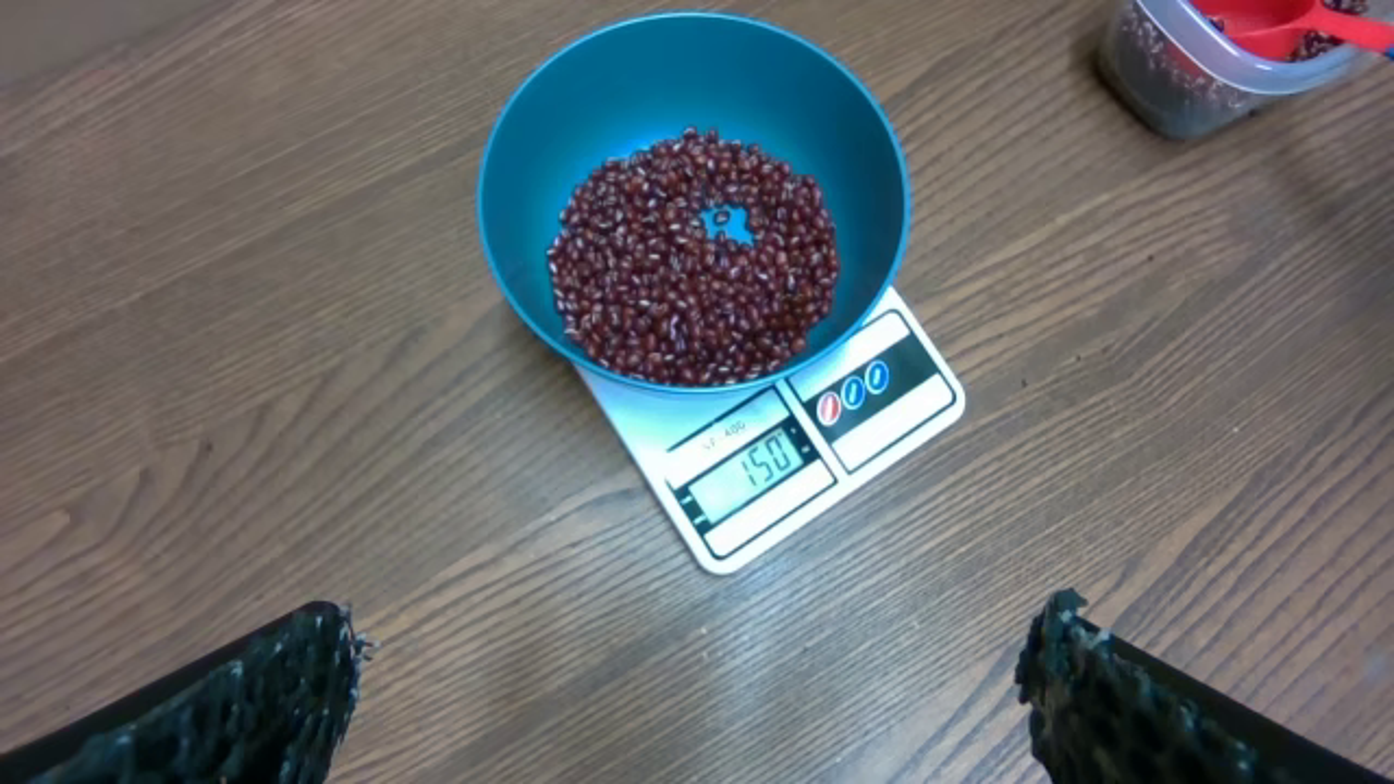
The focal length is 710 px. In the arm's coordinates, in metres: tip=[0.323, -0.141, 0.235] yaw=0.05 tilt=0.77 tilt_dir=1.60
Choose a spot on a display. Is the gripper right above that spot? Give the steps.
Display: pixel (748, 462)
Where the gripper would land: (684, 631)
Error right in the image ≈ 0.028 m
Error up in the image ≈ 0.075 m
Image right, in the arm's axes = (cos(yaw), sin(yaw)) = (cos(0.05), sin(0.05)) = (0.999, 0.050)
Image up, in the arm's axes = (-sin(yaw), cos(yaw)) = (-0.050, 0.999)
Move = error right × image right + error up × image up = 0.028 × (0.999, 0.050) + 0.075 × (-0.050, 0.999) = (0.024, 0.076) m
Goal = tip + move = (0.323, -0.141) + (0.024, 0.076) = (0.347, -0.065) m
Length of the move = √(0.024² + 0.076²) = 0.080 m
Lined up (within 0.02 m)? 0.080 ≥ 0.02, so no
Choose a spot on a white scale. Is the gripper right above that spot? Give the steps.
White scale: pixel (898, 414)
Where the gripper would land: (684, 631)
Error right in the image ≈ 0.100 m
Error up in the image ≈ 0.100 m
Image right, in the arm's axes = (cos(yaw), sin(yaw)) = (cos(0.05), sin(0.05)) = (0.999, 0.050)
Image up, in the arm's axes = (-sin(yaw), cos(yaw)) = (-0.050, 0.999)
Move = error right × image right + error up × image up = 0.100 × (0.999, 0.050) + 0.100 × (-0.050, 0.999) = (0.095, 0.105) m
Goal = tip + move = (0.323, -0.141) + (0.095, 0.105) = (0.418, -0.036) m
Length of the move = √(0.095² + 0.105²) = 0.142 m
Lined up (within 0.02 m)? 0.142 ≥ 0.02, so no
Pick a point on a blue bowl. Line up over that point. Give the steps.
Blue bowl: pixel (517, 162)
Where the gripper would land: (684, 631)
Error right in the image ≈ -0.074 m
Error up in the image ≈ 0.185 m
Image right, in the arm's axes = (cos(yaw), sin(yaw)) = (cos(0.05), sin(0.05)) = (0.999, 0.050)
Image up, in the arm's axes = (-sin(yaw), cos(yaw)) = (-0.050, 0.999)
Move = error right × image right + error up × image up = -0.074 × (0.999, 0.050) + 0.185 × (-0.050, 0.999) = (-0.083, 0.181) m
Goal = tip + move = (0.323, -0.141) + (-0.083, 0.181) = (0.240, 0.040) m
Length of the move = √((-0.083)² + 0.181²) = 0.199 m
Lined up before moving (within 0.02 m)? 0.199 ≥ 0.02, so no
